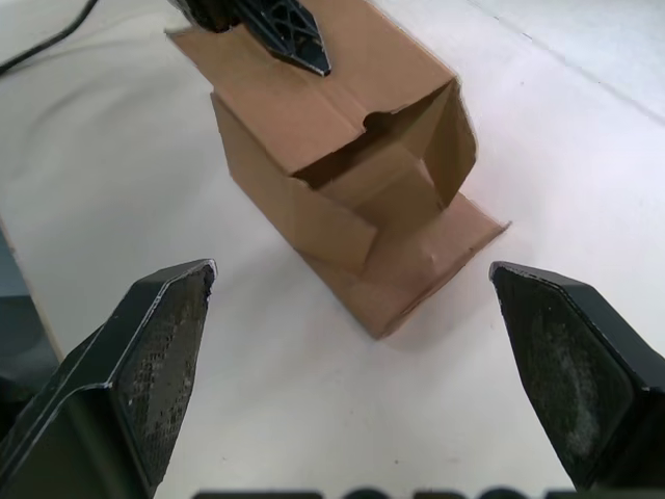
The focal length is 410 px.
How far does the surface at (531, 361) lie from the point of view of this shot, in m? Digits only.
0.084
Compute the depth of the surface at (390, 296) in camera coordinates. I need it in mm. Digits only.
212
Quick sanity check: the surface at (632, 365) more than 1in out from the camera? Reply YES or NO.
YES
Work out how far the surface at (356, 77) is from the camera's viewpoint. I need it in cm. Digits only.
19.0
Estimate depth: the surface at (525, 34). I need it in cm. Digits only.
34.0
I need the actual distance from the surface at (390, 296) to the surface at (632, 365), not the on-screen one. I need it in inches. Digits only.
6.0
